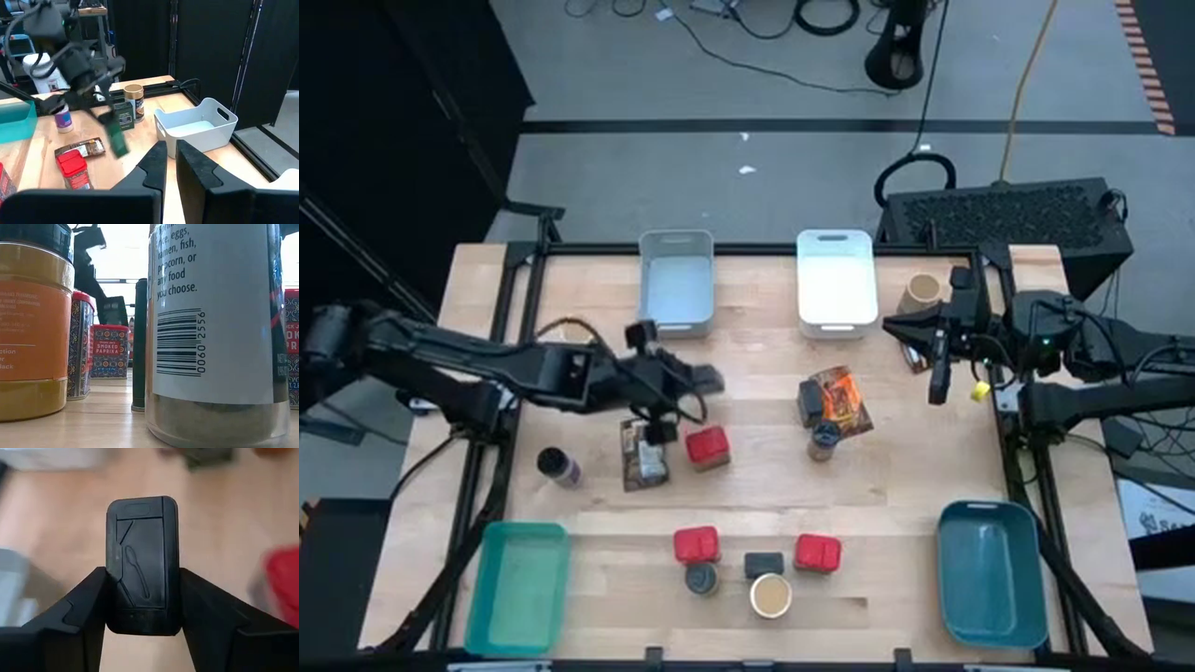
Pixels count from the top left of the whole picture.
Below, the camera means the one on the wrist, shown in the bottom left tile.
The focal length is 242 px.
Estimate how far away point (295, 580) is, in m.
0.143
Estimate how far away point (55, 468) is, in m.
0.367
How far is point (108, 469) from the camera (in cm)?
34.5
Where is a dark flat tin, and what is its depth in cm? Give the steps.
Position in the image: (144, 565)
Edge pixels: (141, 498), (143, 635)
Span in pixels = √((143 - 141)² + (635 - 498)²) = 137 px
Real span ≈ 5.6 cm
Distance from the camera = focal length · real span / span in pixels = 242 · 5.6 / 137 = 9.9 cm
